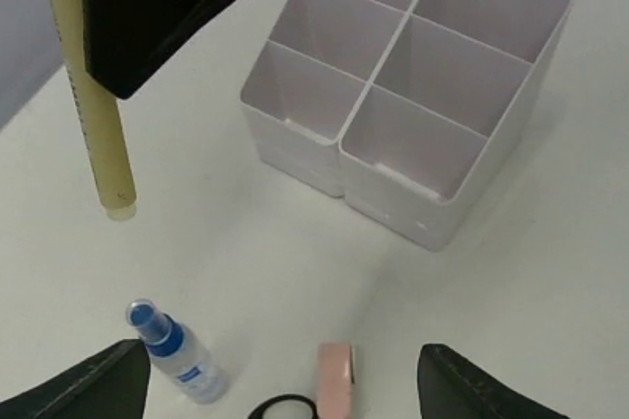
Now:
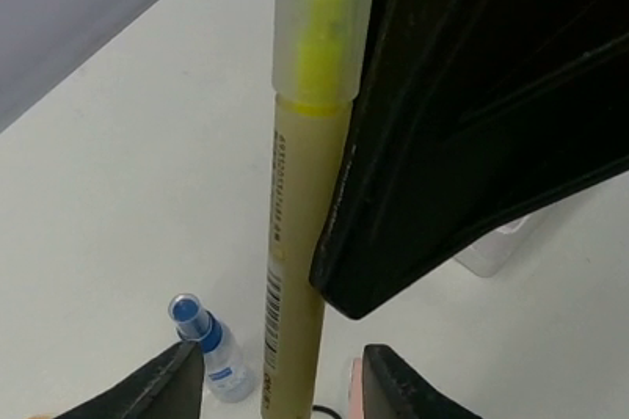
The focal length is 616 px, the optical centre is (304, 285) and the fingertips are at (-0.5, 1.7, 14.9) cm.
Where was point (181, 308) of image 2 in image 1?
[138, 313]
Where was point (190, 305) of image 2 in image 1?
[146, 309]
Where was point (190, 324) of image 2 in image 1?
[148, 327]
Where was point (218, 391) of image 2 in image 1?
[192, 393]
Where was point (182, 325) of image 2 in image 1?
[140, 330]
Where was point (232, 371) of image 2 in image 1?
[201, 371]
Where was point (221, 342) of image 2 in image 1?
[184, 344]
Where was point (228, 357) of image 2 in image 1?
[194, 357]
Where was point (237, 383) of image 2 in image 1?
[209, 383]
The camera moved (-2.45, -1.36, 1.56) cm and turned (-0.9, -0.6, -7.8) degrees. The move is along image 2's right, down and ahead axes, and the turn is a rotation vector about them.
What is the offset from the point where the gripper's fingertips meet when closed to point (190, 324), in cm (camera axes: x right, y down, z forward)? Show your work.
Same point in image 1: (148, 327)
Lens distortion: small
Corrected for the turn = (148, 327) rotated by (0.9, 0.6, 7.8) degrees = (151, 296)
Disparity in x = 151 − 190 = -39 px
Pixels from centre = 151 − 304 = -153 px
Depth = (focal length × move right − pixels from centre × move ahead) ÷ disparity = (616 × (-2.45) − (-153) × 1.56) ÷ (-39) = (-1509.2 − (-238.68)) ÷ (-39) = -1270.52 ÷ (-39) = 32.6 cm
Right of the camera = (x − centre x) × depth ÷ focal length = (190 − 304) × 32.6 ÷ 616 = -6.0 cm
Down from the camera = (y − centre y) × depth ÷ focal length = (324 − 285) × 32.6 ÷ 616 = 2.1 cm
Offset = (right, down, depth) − fingertips = (-6.0, 2.1, 32.6) − (-0.5, 1.7, 14.9) = (-5.5, 0.4, 17.7) cm
Is that point where the fingertips would close? no
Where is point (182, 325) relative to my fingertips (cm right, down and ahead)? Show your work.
Same point in image 1: (140, 330)
Lens distortion: small
Corrected for the turn = (140, 330) rotated by (0.9, 0.6, 7.8) degrees = (143, 298)
Disparity in x = 143 − 182 = -39 px
Pixels from centre = 143 − 304 = -161 px
Depth = (focal length × move right − pixels from centre × move ahead) ÷ disparity = (616 × (-2.45) − (-161) × 1.56) ÷ (-39) = (-1509.2 − (-251.16)) ÷ (-39) = -1258.04 ÷ (-39) = 32.3 cm
Right of the camera = (x − centre x) × depth ÷ focal length = (182 − 304) × 32.3 ÷ 616 = -6.4 cm
Down from the camera = (y − centre y) × depth ÷ focal length = (325 − 285) × 32.3 ÷ 616 = 2.1 cm
Offset = (right, down, depth) − fingertips = (-6.4, 2.1, 32.3) − (-0.5, 1.7, 14.9) = (-5.9, 0.4, 17.4) cm
Is that point where the fingertips would close? no
